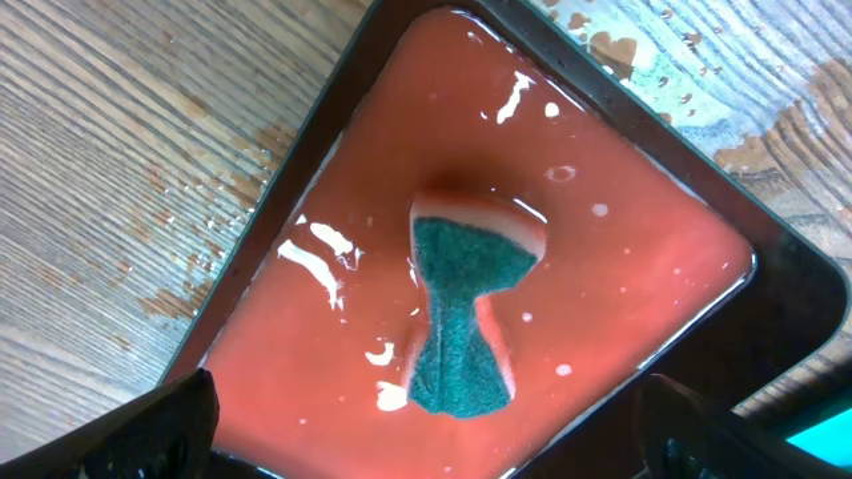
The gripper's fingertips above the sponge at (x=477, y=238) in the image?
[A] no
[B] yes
[A] no
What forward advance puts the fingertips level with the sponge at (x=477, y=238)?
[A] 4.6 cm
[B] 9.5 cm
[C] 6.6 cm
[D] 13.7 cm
[C] 6.6 cm
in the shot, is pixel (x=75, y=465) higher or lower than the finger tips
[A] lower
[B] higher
[A] lower
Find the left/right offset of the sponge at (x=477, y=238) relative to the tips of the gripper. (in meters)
Right by 0.018 m.
